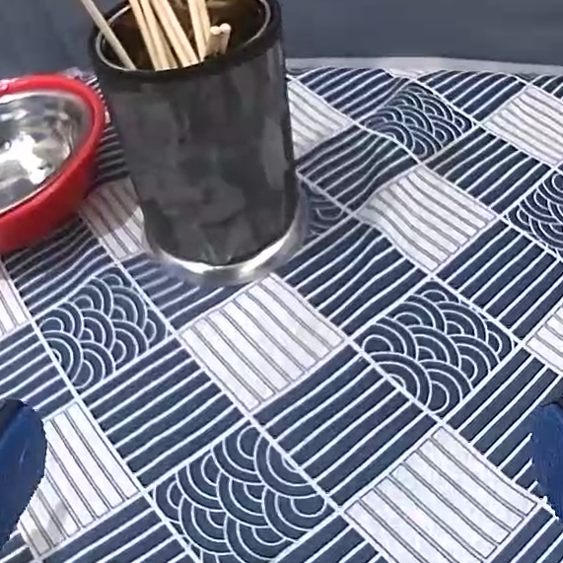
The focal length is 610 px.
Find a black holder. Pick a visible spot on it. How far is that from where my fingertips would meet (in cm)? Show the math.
Where the fingertips would meet: at (284, 403), depth ≈ 12.9 cm
Black holder: at (208, 133), depth ≈ 30.7 cm
Forward = object depth − fingertip depth = 30.7 − 12.9 = 17.8 cm
Right of the fingertips ≈ -3.7 cm
Down from the fingertips ≈ -8.9 cm
Total distance = √(forward² + right² + down²) = √(17.8² + (-3.7)² + (-8.9)²) = 20.2 cm
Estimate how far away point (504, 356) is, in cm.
33.8
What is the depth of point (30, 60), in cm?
57.2
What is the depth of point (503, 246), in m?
0.391
